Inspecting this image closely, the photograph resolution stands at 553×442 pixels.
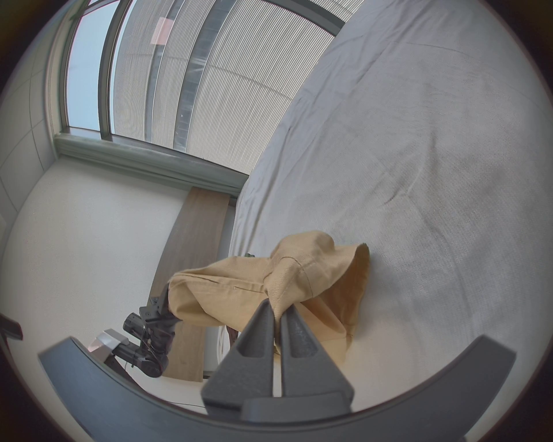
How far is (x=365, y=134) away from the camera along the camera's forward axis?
221mm

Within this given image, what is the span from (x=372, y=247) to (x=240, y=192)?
132.2 cm

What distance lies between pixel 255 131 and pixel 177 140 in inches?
28.27

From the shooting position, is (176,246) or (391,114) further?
(176,246)

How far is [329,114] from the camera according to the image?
0.35 m

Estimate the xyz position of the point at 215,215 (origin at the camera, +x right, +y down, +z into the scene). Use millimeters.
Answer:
(-525, -50, 1250)

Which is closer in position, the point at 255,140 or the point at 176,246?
the point at 176,246

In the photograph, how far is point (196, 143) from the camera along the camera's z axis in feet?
3.71

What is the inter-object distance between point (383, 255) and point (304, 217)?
200 millimetres

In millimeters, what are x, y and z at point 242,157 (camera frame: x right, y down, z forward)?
(-297, -567, 1253)

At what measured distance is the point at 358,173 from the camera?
0.732 ft

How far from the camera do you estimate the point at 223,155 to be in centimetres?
123.4

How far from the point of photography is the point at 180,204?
4.078 ft

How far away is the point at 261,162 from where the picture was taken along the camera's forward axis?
0.99m

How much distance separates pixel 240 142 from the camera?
45.06 inches

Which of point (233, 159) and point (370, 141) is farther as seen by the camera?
point (233, 159)

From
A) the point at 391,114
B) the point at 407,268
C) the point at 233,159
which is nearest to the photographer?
the point at 407,268

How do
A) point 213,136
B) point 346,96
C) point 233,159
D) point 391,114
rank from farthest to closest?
point 233,159 → point 213,136 → point 346,96 → point 391,114

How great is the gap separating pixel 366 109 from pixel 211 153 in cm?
130.9

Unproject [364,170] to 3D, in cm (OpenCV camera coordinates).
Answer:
(14.3, -8.2, 21.2)

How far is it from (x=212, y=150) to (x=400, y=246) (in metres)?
1.43

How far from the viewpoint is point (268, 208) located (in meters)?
0.58

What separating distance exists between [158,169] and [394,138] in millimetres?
1570
